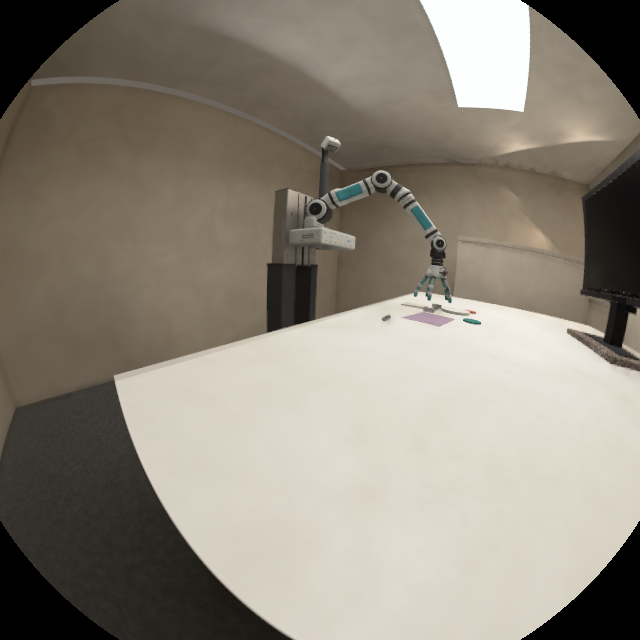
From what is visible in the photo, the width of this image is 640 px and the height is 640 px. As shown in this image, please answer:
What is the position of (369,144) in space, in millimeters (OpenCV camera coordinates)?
(660, -2339, 2355)

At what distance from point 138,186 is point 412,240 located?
338.9 cm

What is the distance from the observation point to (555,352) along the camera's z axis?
45.5cm

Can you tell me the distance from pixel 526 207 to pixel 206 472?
3.74 metres

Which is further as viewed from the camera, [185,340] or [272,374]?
[185,340]

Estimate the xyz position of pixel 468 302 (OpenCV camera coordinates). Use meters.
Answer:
(1.157, -0.136, 1.510)

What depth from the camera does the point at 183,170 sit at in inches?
59.78

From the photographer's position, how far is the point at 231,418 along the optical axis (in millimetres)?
242

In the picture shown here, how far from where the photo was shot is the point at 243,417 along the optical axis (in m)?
0.25

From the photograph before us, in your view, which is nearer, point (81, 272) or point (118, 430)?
point (118, 430)

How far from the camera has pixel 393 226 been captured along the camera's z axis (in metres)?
3.15

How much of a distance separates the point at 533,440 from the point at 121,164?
253.2 cm

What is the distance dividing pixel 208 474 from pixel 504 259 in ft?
9.28

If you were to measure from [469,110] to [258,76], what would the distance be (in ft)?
6.43

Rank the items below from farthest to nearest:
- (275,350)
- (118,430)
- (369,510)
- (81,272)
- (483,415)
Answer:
(81,272) → (118,430) → (275,350) → (483,415) → (369,510)

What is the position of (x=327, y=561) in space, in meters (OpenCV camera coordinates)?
(0.005, 0.161, 0.090)

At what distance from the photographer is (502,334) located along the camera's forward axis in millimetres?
652

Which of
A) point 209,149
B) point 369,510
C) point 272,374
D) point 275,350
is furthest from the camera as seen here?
point 209,149

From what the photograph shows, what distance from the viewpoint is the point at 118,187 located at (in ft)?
3.59

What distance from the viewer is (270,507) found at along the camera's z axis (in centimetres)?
13.4

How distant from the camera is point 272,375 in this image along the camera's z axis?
0.36m

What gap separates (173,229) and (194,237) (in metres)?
0.23

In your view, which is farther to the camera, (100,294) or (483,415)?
(100,294)
